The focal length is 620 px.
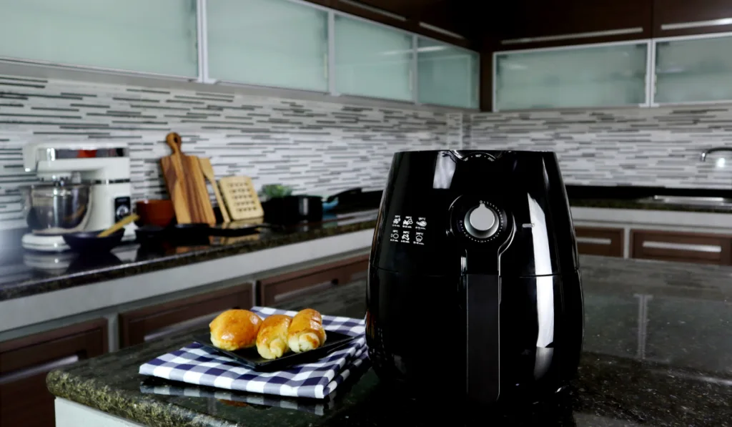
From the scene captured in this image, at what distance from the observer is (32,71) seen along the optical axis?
199 centimetres

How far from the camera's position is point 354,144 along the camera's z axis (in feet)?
12.5

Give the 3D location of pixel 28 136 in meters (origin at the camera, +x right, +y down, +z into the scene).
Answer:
(-1.20, -0.27, 2.18)

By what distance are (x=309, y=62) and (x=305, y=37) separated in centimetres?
11

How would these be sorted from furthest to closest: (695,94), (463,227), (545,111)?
(545,111) > (695,94) > (463,227)

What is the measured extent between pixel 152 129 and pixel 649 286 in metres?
2.09

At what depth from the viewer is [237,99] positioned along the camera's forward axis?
2.99 metres

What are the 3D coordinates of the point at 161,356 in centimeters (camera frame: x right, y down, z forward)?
(-26, 18, 78)

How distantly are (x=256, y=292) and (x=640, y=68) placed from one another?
277 centimetres

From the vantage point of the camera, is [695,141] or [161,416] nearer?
[161,416]

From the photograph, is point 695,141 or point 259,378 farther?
point 695,141

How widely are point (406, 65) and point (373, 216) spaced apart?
3.20ft

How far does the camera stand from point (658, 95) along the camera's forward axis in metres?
3.66

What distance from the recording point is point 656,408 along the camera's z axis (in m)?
0.64

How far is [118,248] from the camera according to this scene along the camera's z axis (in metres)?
2.07

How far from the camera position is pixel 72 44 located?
1960 mm

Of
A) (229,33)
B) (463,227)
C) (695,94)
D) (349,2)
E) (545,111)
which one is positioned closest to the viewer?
(463,227)

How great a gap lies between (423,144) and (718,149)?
6.13ft

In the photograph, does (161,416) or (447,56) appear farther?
(447,56)

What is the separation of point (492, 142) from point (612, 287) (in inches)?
138

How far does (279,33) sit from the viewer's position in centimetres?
270

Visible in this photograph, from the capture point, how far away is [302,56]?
2.81m

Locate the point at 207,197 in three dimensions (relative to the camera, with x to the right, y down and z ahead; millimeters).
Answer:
(-699, -73, 2717)
